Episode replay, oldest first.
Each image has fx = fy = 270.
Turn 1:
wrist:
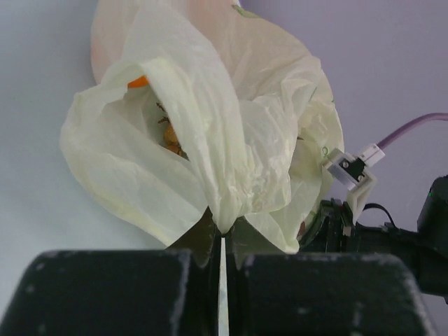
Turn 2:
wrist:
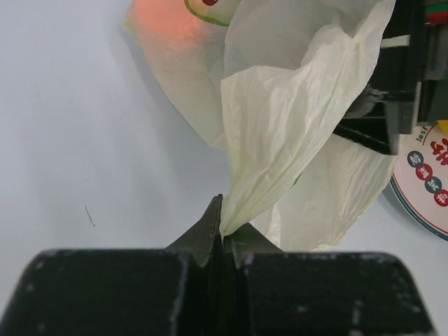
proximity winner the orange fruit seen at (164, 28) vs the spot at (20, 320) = The spot at (20, 320)
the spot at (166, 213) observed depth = 0.29m
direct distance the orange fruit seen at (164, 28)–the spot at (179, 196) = 0.19m
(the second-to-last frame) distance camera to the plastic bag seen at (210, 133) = 0.12m
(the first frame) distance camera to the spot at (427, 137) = 0.51m
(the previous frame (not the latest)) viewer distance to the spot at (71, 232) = 0.23m
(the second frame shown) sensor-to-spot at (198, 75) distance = 0.30m
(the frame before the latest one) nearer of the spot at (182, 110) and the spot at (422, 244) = The spot at (182, 110)
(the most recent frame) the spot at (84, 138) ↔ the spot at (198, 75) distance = 0.14m
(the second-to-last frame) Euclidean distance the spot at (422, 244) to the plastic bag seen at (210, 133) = 0.25m
